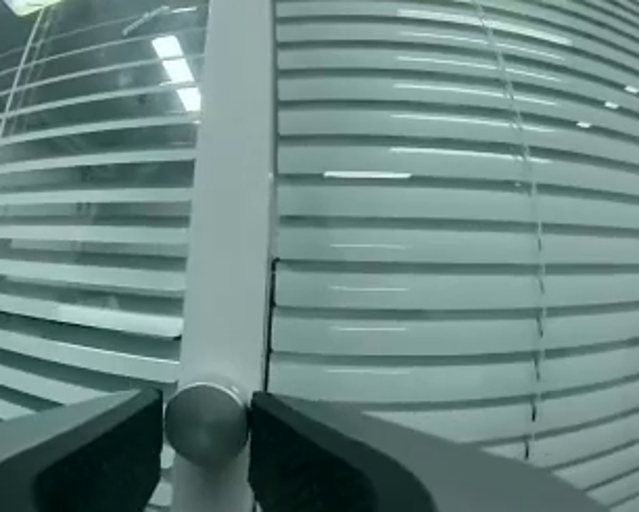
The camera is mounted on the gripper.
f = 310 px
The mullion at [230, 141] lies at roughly 11.8 cm from the camera.
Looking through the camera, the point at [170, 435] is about 9.0 cm away.
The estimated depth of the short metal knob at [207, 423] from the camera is 9.4 cm.
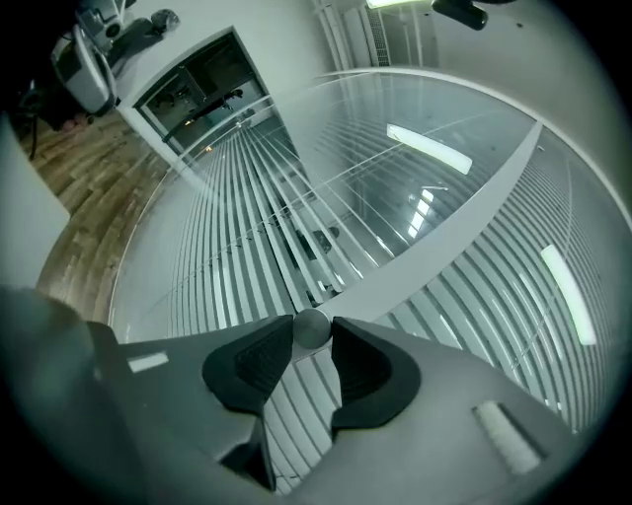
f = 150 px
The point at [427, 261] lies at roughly 10.9 cm from the camera.
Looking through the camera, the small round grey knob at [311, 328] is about 10.3 cm away.
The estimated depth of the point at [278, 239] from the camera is 21.2 cm.
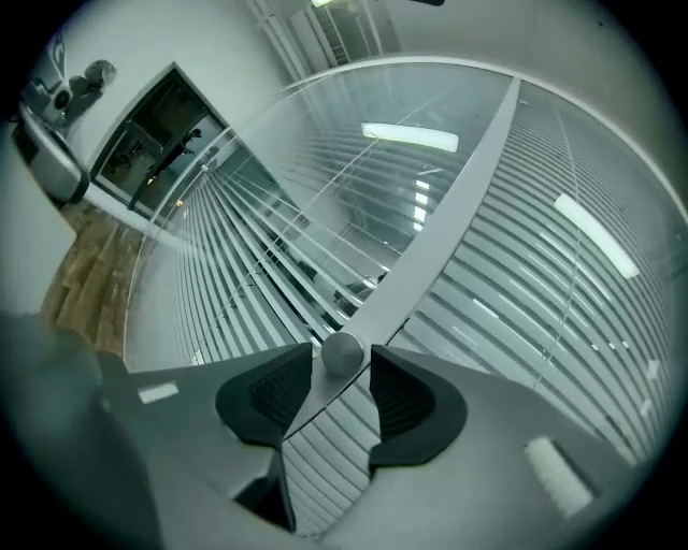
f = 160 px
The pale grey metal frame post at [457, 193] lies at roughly 13.2 cm from the camera.
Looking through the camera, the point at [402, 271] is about 12.7 cm away.
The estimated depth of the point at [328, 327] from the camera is 16.3 cm.
